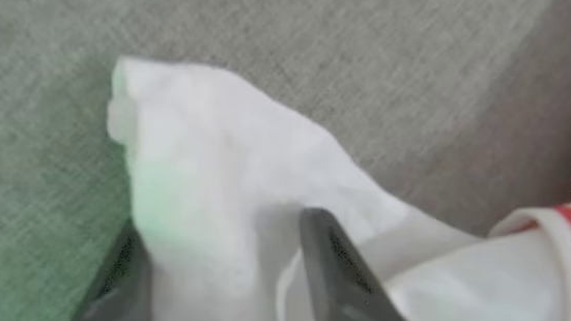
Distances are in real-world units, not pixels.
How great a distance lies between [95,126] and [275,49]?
1.75 inches

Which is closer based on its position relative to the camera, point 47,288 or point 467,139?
point 47,288

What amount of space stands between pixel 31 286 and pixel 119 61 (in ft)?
0.16

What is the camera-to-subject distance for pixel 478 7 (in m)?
0.14

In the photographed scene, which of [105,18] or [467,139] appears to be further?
[467,139]

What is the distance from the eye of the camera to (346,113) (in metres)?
0.13

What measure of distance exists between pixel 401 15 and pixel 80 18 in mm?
79

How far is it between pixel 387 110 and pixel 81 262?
0.271 ft

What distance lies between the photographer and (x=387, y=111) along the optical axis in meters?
0.13

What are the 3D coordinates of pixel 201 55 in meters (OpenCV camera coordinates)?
(-0.019, -0.023, 0.112)

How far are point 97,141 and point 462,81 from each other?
0.322 ft

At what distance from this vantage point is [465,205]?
0.492 feet

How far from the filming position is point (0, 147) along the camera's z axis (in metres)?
0.10

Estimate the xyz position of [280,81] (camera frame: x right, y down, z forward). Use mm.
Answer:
(-1, -19, 120)

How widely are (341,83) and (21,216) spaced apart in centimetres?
7.9

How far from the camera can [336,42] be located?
0.13 metres

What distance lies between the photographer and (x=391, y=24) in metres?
0.13

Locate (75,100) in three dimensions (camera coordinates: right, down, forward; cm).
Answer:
(-4.3, -1.2, 10.1)

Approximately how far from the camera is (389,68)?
13.4 cm

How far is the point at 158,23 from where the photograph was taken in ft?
0.35
